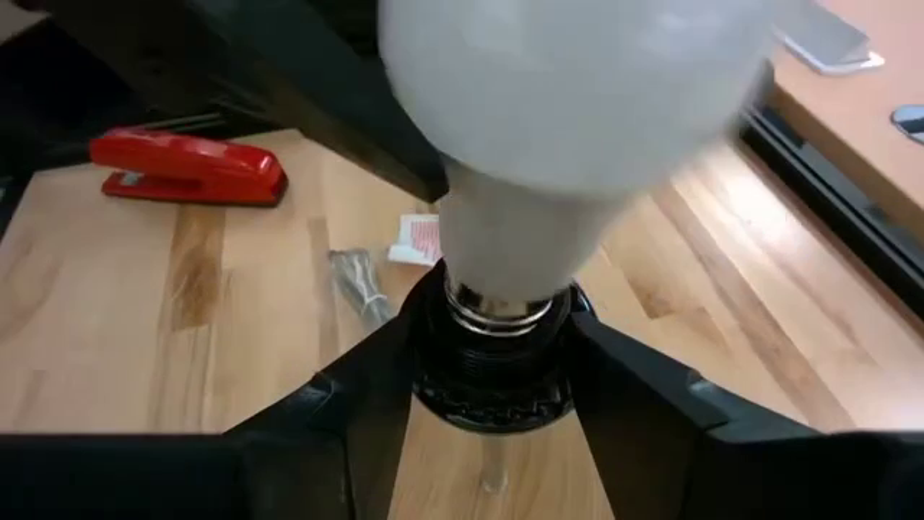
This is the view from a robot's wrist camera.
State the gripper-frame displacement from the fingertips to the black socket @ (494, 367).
The hand-frame displacement from the fingertips to the black socket @ (494, 367) is 0.1 in left, 0.2 in down and 0.3 in back.

